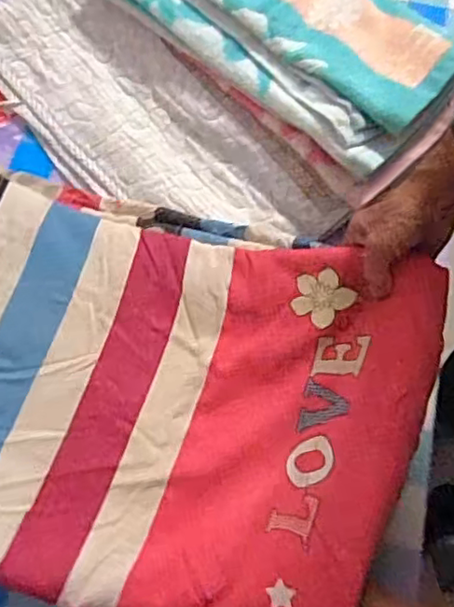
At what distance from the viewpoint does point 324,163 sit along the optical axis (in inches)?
25.51

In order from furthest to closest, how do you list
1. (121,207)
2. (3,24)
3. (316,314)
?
(3,24) > (121,207) > (316,314)

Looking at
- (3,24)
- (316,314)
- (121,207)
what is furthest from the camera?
(3,24)

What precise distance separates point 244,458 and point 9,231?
317 millimetres

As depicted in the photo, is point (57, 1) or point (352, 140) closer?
point (352, 140)

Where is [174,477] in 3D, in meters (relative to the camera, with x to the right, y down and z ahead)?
(-0.048, 0.152, 0.553)

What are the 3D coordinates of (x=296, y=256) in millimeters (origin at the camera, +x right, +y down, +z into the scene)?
(62, -45, 580)

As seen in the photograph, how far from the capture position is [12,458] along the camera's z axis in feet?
1.792

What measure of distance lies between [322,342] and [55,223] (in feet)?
0.957

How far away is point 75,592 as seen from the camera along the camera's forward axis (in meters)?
0.502

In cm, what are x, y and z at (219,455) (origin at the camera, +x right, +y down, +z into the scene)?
(-0.9, 13.3, 55.9)

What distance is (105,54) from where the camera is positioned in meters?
0.726

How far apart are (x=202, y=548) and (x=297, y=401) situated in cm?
14.9

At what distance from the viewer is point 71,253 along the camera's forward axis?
0.619 m

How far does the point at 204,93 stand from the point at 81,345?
315 mm

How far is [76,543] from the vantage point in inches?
20.44

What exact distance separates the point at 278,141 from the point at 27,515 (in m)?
0.438

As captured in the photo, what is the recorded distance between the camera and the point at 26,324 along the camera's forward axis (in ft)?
1.931

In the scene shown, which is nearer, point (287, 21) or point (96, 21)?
point (287, 21)

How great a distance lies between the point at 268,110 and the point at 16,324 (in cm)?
33.8

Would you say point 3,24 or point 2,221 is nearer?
point 2,221

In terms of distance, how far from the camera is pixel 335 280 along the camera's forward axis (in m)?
0.562

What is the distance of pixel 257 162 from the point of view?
2.201ft
